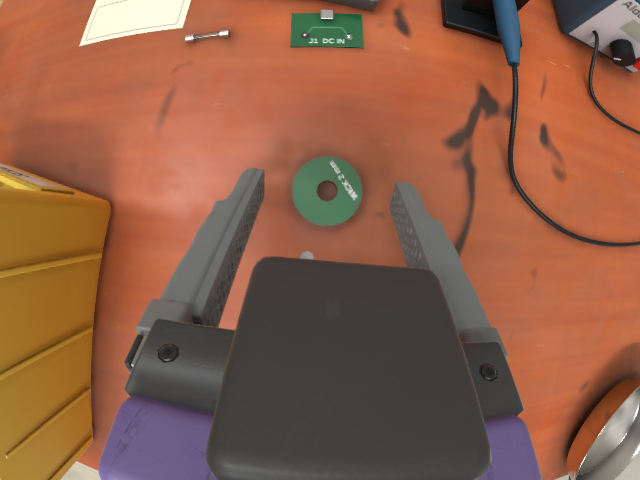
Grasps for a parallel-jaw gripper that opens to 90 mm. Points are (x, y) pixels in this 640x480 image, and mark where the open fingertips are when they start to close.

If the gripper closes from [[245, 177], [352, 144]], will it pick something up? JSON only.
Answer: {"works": false, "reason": "slips"}

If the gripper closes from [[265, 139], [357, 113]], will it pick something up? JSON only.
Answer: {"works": false, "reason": "misses"}

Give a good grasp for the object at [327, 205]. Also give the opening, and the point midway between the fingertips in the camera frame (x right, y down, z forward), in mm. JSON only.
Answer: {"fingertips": [[280, 168], [373, 214]], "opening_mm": 64, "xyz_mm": [4, -30, 194]}

